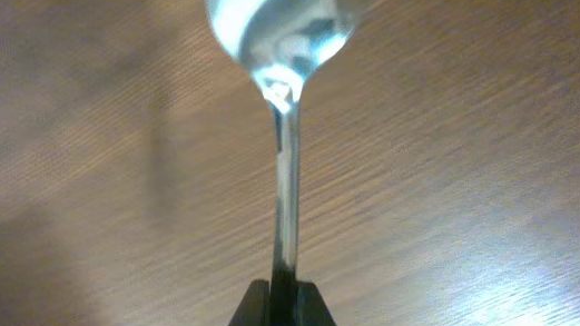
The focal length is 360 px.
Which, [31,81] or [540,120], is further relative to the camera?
[31,81]

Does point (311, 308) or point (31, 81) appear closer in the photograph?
point (311, 308)

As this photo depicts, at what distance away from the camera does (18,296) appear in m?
0.231

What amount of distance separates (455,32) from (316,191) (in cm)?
11.3

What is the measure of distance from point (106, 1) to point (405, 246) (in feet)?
0.738

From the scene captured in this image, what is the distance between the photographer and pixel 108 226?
8.67 inches

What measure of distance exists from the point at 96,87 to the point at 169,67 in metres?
0.048

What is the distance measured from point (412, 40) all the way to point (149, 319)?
22.7cm

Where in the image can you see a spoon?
(282, 33)

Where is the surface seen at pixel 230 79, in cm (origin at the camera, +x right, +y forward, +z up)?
(-3.4, 20.6, 4.8)

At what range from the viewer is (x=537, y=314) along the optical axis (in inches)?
7.91

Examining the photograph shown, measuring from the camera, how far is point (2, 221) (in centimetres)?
22.7

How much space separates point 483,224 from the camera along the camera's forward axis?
7.86 inches

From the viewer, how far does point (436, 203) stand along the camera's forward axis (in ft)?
0.660

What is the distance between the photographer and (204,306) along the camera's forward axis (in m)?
0.219

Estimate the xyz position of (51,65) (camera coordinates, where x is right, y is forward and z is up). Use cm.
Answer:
(-14.6, 21.6, 6.0)

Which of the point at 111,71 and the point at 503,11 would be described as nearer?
the point at 503,11

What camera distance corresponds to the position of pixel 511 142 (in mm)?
195
